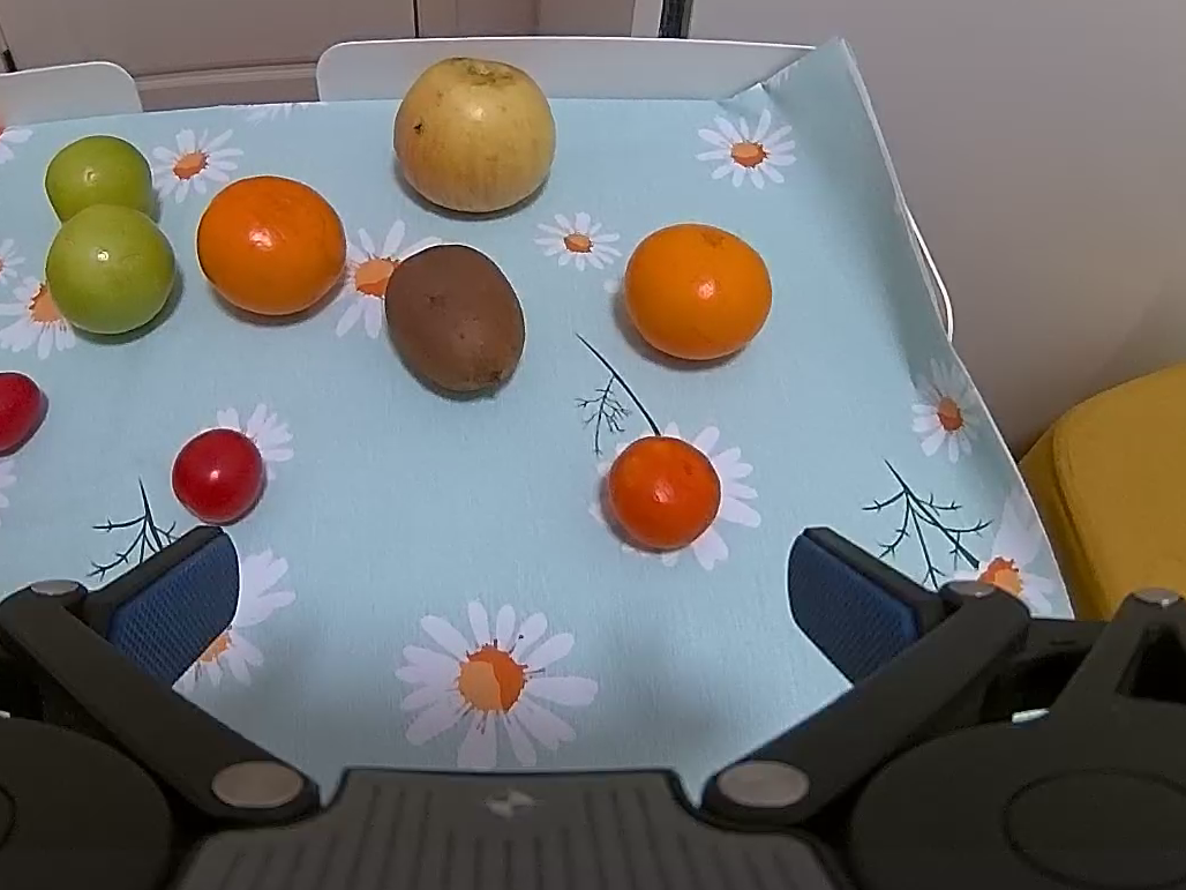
Operator: Say how far the yellow stool at 1139,494 is from the tiny orange fruit at 697,285. In cm, please. Format: JSON
Robot: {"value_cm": 66}
Operator: Jaw opening for the tiny orange fruit at 697,285 (cm)? Format: JSON
Robot: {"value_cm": 6}
Operator: Range to the red fruit at 216,468 (cm)? Format: JSON
Robot: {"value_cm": 28}
Operator: Need depth of the yellow stool at 1139,494 from the camera. In cm, please. Format: JSON
Robot: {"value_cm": 66}
